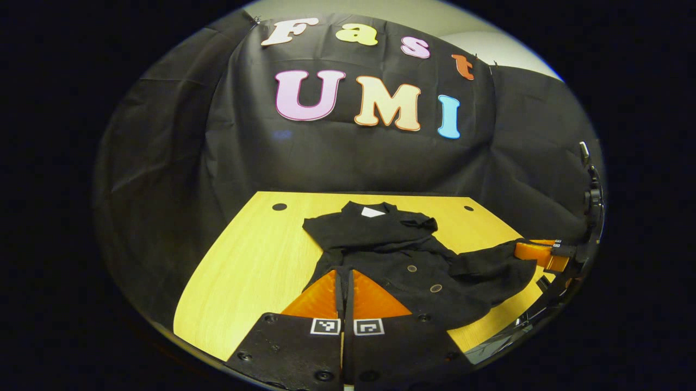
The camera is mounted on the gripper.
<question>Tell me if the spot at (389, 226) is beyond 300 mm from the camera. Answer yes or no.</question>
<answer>yes</answer>
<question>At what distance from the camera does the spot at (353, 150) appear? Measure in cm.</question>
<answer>~72.9 cm</answer>
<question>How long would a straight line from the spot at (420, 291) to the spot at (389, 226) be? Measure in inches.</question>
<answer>~7.9 in</answer>
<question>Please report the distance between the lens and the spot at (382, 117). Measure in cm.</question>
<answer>~68.1 cm</answer>
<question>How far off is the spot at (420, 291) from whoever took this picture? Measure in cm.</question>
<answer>~26.3 cm</answer>
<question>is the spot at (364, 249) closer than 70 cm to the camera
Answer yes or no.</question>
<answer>yes</answer>
